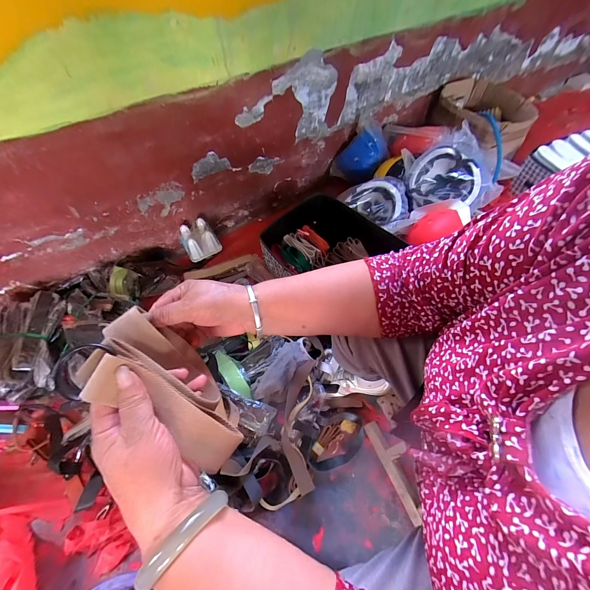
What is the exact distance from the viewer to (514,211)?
225 mm

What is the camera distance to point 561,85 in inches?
68.39

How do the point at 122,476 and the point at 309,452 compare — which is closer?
the point at 122,476

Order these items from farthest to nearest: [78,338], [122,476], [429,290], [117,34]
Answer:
[78,338] → [117,34] → [429,290] → [122,476]

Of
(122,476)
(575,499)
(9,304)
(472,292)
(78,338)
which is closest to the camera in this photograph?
(575,499)

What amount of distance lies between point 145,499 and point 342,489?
616 millimetres

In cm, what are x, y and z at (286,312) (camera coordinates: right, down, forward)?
(-1.0, 2.0, 31.4)

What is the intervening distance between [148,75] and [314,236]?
63.8cm

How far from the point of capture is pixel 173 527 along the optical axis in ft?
0.651

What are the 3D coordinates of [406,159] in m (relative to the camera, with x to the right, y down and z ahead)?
(0.419, -0.507, 1.042)

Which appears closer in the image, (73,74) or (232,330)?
(232,330)

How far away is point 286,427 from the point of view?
2.092 feet

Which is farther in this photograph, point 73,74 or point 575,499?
point 73,74

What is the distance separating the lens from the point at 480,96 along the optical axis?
128.6 cm

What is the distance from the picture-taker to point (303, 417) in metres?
0.685

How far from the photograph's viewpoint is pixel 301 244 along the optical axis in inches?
39.57

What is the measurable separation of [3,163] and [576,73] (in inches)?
113.04

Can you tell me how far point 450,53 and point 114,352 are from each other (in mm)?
1522

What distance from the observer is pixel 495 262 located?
0.752ft

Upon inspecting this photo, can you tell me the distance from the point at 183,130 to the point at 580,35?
2183mm

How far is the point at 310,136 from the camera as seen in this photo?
1.063m

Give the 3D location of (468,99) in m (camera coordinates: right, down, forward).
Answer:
(0.794, -0.894, 1.273)

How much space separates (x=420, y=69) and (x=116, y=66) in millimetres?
1055
